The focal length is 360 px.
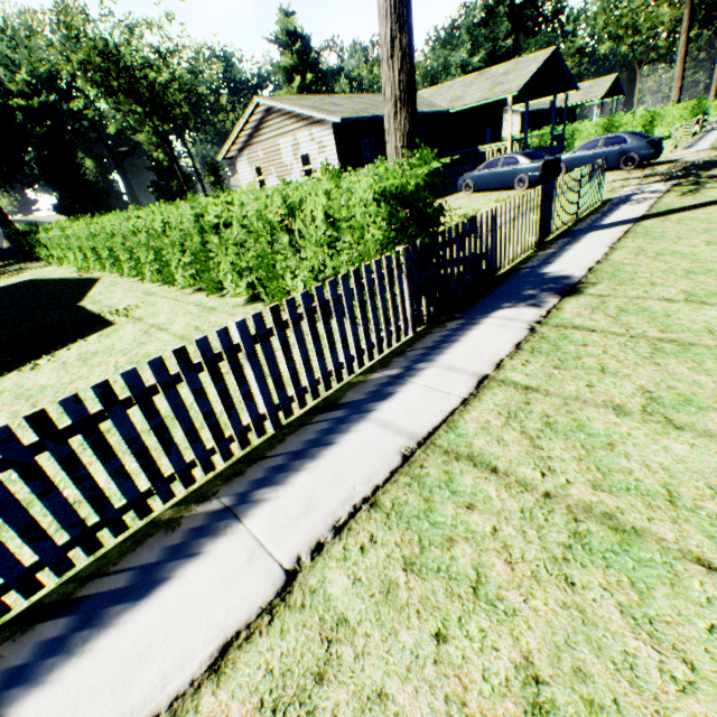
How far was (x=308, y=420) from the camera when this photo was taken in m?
3.76

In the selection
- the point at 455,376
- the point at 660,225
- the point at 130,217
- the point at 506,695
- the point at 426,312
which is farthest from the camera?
the point at 130,217

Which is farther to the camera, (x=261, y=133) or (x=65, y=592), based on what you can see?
(x=261, y=133)

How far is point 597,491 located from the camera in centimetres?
246

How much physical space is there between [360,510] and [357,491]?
182 millimetres

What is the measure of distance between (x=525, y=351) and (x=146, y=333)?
738 centimetres

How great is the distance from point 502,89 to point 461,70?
46593 millimetres

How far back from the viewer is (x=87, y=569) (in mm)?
2615

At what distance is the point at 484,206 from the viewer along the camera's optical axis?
14.8 metres

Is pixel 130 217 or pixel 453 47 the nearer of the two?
pixel 130 217

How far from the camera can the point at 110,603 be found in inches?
93.3

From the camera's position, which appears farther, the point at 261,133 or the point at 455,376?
the point at 261,133

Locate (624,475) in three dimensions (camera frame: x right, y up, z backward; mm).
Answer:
(1882, -828, -2535)

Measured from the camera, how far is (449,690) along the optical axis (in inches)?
66.6

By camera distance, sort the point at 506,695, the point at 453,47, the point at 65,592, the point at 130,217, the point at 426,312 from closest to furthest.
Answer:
the point at 506,695 → the point at 65,592 → the point at 426,312 → the point at 130,217 → the point at 453,47

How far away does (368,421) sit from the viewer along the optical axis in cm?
357

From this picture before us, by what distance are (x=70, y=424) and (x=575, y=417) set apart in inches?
156

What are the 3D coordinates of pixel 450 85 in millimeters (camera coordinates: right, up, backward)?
(6888, 20331, -26719)

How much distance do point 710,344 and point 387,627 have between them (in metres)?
4.22

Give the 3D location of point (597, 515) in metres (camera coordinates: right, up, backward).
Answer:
(1.54, -1.01, -2.31)

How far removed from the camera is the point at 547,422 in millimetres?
3121

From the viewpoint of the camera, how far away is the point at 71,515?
2.61 m

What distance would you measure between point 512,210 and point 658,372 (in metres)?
4.47
